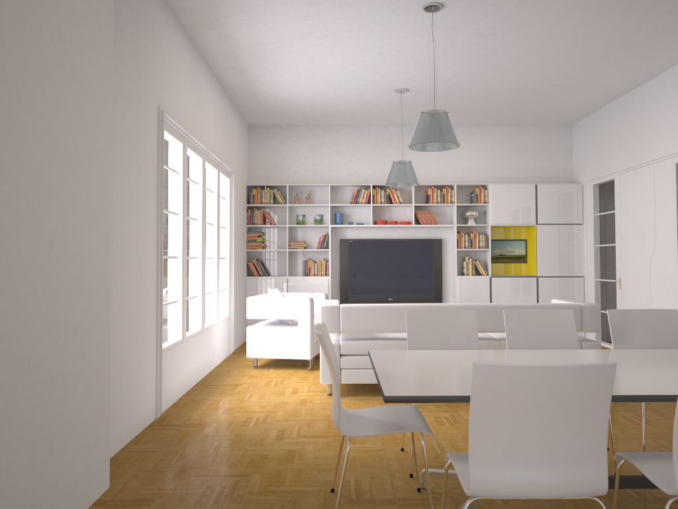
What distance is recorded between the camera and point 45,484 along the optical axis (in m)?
2.57

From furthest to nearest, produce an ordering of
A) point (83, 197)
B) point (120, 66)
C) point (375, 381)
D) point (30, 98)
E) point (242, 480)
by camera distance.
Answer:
point (375, 381), point (120, 66), point (242, 480), point (83, 197), point (30, 98)

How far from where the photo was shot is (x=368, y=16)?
538cm

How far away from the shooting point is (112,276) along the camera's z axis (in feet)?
12.5

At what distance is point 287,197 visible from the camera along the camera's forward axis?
30.6ft

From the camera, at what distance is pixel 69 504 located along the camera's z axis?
2801 mm

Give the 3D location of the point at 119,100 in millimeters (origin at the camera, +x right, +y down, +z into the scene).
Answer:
(-1474, -951, 3943)

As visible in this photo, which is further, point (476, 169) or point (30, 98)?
point (476, 169)

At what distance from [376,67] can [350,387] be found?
361 centimetres

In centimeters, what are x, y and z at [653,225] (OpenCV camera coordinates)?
(388, -21, 726)

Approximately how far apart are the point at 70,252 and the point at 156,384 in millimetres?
2199

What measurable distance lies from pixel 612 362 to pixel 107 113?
2.80 m

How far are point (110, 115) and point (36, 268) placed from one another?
1172 mm

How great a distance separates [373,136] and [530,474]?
817cm

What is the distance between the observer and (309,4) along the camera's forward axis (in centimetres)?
513

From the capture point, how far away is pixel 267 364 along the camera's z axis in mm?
7149

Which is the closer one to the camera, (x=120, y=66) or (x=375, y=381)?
(x=120, y=66)

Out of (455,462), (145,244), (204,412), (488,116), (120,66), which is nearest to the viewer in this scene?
(455,462)

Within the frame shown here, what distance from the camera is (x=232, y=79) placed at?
723cm

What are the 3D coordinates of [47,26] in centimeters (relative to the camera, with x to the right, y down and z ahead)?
(-129, -95, 260)

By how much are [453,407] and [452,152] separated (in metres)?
5.60

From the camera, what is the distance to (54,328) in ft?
8.71

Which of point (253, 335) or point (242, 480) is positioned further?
point (253, 335)
